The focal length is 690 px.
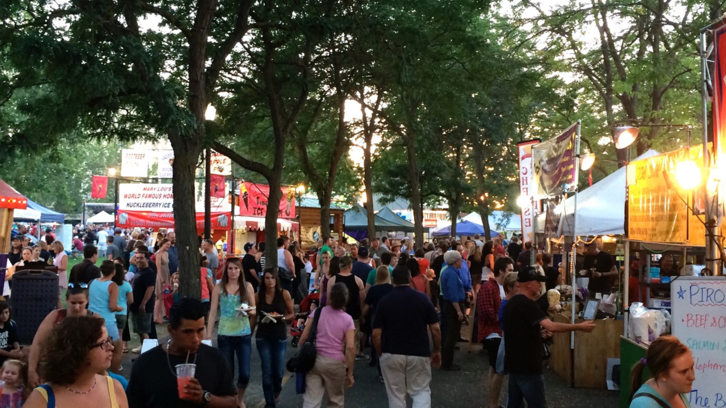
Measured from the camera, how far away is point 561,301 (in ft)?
38.5

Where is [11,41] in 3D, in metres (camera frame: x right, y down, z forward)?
(-5.12, -2.37, 10.05)

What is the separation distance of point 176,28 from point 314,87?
492cm

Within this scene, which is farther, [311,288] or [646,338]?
[311,288]

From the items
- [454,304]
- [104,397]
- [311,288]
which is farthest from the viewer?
[311,288]

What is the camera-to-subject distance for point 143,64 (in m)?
10.1

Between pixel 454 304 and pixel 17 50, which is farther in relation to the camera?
pixel 454 304

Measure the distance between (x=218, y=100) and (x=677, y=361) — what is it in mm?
17212

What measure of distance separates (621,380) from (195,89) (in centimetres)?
766

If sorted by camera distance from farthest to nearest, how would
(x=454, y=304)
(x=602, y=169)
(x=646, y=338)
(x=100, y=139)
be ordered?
(x=602, y=169)
(x=100, y=139)
(x=454, y=304)
(x=646, y=338)

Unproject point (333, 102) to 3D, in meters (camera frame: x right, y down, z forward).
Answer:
(-0.96, -3.30, 22.48)

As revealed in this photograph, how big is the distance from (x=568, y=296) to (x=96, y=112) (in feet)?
29.2

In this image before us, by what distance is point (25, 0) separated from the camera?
9.71 meters

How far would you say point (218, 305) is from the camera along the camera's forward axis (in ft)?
25.2

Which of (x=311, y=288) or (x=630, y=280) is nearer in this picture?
(x=630, y=280)

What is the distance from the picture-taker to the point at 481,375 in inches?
415

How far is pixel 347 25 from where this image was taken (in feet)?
42.4

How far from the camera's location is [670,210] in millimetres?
7859

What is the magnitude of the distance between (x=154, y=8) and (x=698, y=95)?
65.7 feet

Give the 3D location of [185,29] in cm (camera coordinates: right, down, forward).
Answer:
(-289, -283, 1119)

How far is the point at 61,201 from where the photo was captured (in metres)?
73.3

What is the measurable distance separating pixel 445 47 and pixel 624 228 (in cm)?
897

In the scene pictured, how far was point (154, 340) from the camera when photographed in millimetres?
4695
